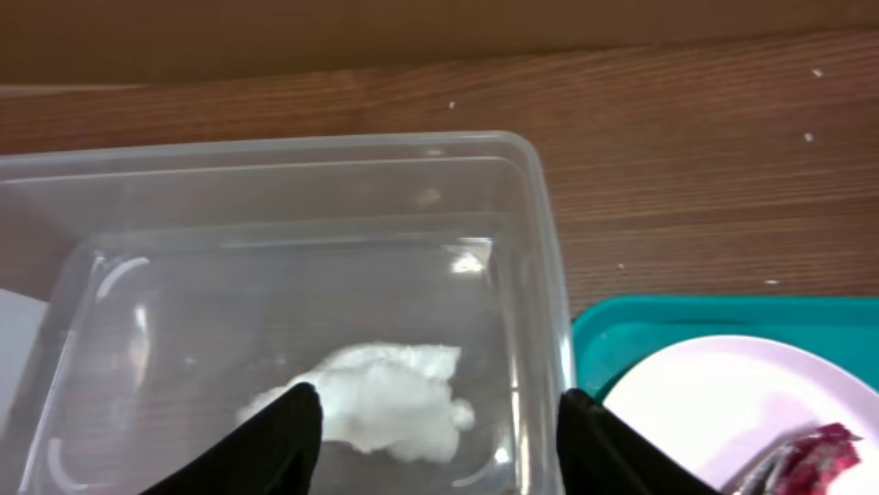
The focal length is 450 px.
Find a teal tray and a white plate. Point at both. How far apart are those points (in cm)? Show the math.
Teal tray: at (629, 325), depth ≈ 27.9 cm
White plate: at (724, 392), depth ≈ 25.6 cm
Offset across the image ≈ 5.8 cm
Depth offset = 27.9 - 25.6 = 2.3 cm
Straight-line distance = √(offset across the image² + depth offset²) = √(5.8² + 2.3²) = 6.2 cm
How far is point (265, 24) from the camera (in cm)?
34.2
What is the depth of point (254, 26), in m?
0.344
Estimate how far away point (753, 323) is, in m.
0.275
